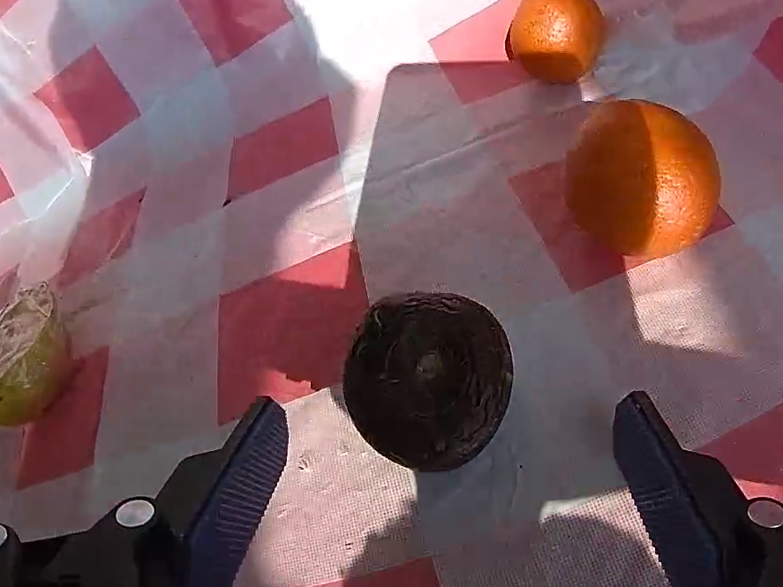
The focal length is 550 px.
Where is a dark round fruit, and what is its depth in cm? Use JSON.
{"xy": [428, 379], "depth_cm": 11.9}
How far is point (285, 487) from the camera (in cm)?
13.5
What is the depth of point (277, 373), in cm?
16.1
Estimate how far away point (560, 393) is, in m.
0.133
